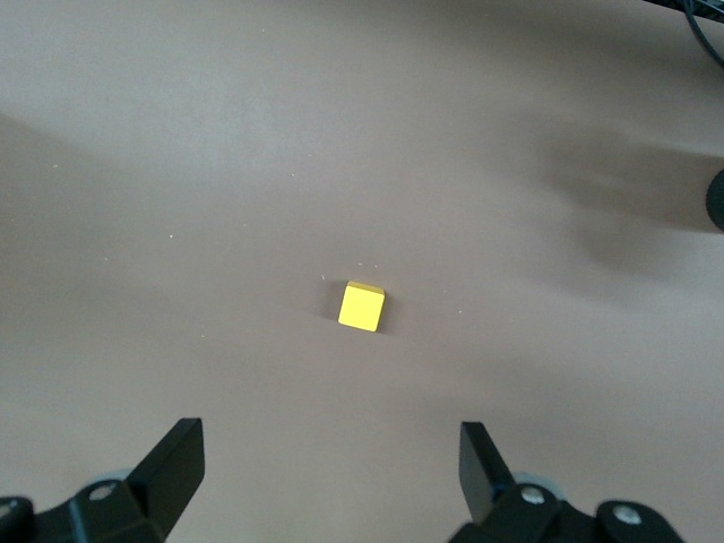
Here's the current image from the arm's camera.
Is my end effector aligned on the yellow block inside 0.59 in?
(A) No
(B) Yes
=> A
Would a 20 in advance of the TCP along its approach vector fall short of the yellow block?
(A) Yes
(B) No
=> B
